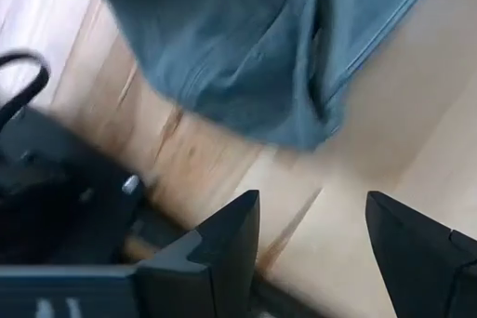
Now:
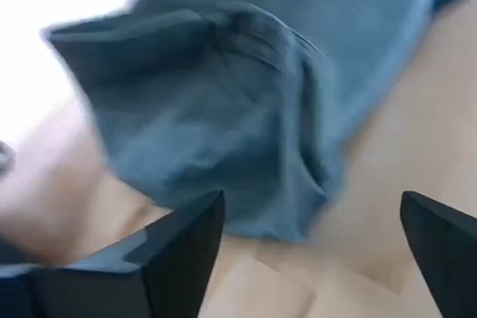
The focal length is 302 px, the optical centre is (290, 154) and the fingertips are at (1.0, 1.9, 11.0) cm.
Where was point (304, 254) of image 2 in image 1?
[315, 159]
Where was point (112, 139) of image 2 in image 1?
[143, 53]
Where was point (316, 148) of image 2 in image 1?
[323, 88]
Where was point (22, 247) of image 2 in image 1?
[90, 142]
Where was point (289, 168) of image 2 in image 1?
[298, 101]
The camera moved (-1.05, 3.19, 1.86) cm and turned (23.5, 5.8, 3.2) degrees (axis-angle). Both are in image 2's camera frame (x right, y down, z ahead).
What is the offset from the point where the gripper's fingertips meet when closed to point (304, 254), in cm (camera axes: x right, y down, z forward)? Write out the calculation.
Same point in image 1: (315, 159)
Lens distortion: small
Without the rotation = (315, 159) rotated by (-23.5, -5.8, -3.2) degrees = (289, 290)
Disparity in y = 290 - 254 = 36 px
Pixels from centre = 290 - 154 = 136 px
Depth = (focal length * move down - pixels from centre * move ahead) / disparity = (302 * 3.19 - 136 * 1.86) / 36 = (963.38 - 252.96) / 36 = 710.42 / 36 = 19.7 cm
Right of the camera = (x - centre x) * depth / focal length = (304 - 290) * 19.7 / 302 = 0.9 cm
Down from the camera = (y - centre y) * depth / focal length = (254 - 154) * 19.7 / 302 = 6.5 cm
From the fingertips = (right, down, depth) - fingertips = (0.9, 6.5, 19.7) - (1.0, 1.9, 11.0) = (-0.1, 4.6, 8.7) cm
Between the fingers? no
